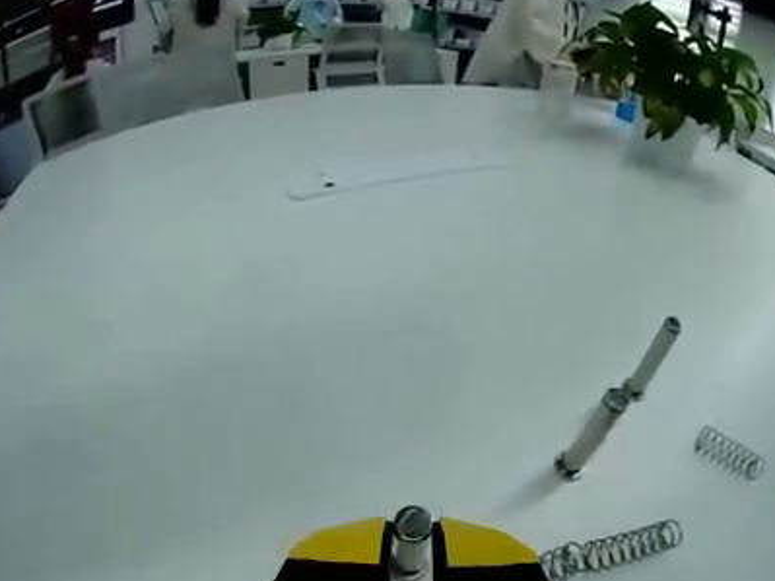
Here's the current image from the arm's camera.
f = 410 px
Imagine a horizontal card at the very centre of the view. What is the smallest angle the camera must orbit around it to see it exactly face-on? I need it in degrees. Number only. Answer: 53
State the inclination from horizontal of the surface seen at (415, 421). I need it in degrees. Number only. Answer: 0
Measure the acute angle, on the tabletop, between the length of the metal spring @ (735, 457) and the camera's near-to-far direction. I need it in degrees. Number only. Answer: 57
